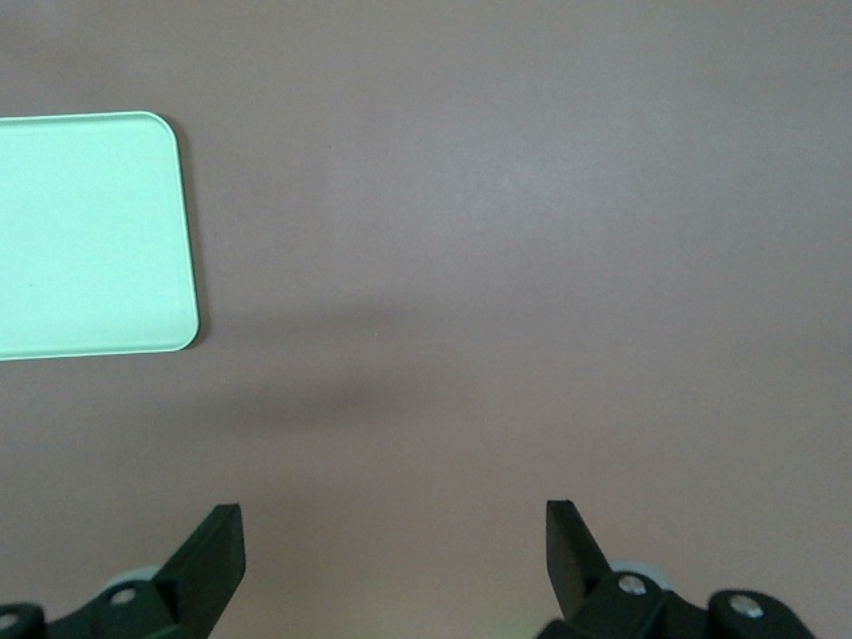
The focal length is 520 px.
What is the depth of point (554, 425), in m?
0.618
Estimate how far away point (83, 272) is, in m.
0.583
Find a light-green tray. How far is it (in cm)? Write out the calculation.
Pixel: (96, 260)
Edges: (88, 114), (100, 355)
Apparent span = sqrt((100 - 88)^2 + (355 - 114)^2) = 241 px
Physical span: about 26.9 cm
Distance = focal length * physical span / apparent span = 520 * 26.9 / 241 = 58.0 cm
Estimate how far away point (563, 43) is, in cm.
54.8
